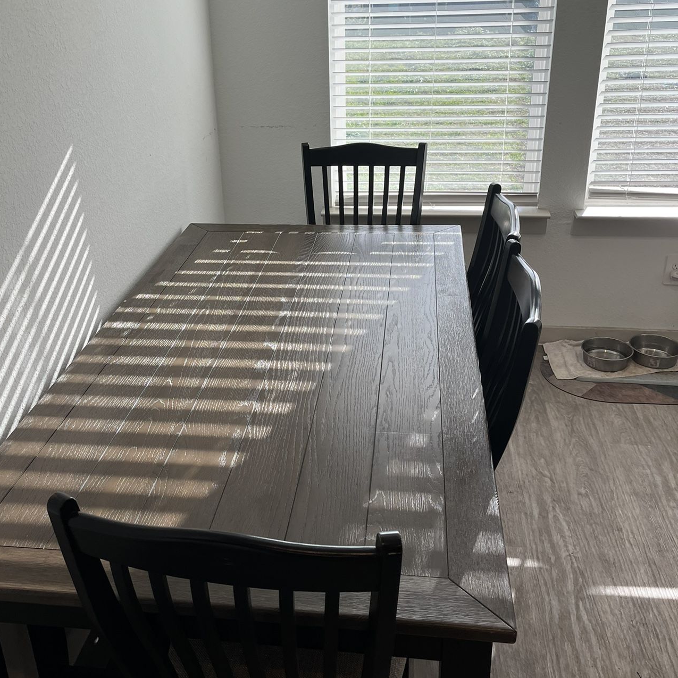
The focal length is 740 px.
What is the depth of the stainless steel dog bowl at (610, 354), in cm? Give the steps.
Opposite edges: (580, 346), (632, 353)
Real span ≈ 22.1 cm
Apparent span = √((632 − 580)² + (353 − 346)²) = 52 px
Depth = focal length × real span ÷ apparent span = 740 × 22.1 ÷ 52 = 314.5 cm
